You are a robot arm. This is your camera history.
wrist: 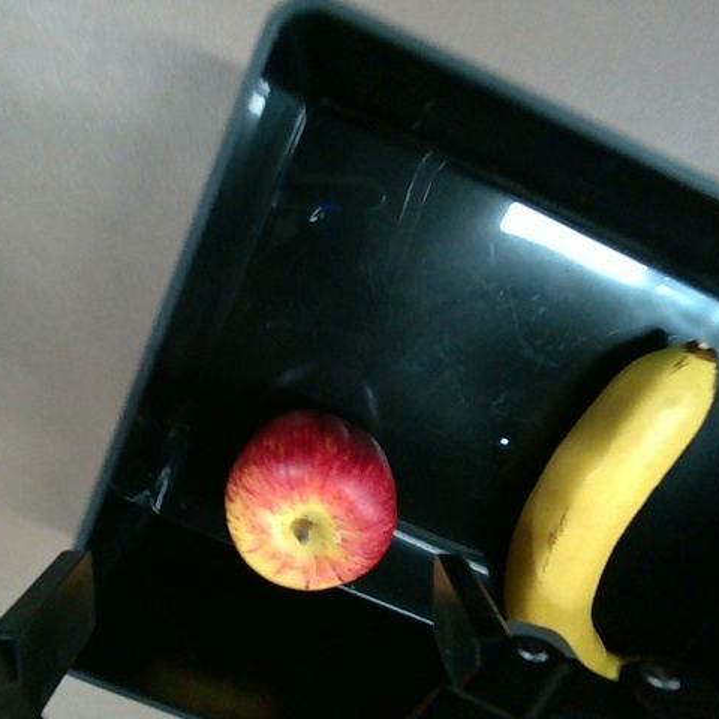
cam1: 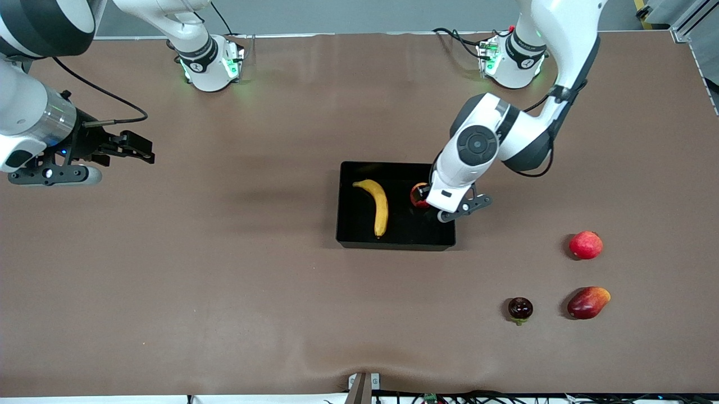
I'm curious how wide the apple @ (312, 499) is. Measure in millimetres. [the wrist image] 70
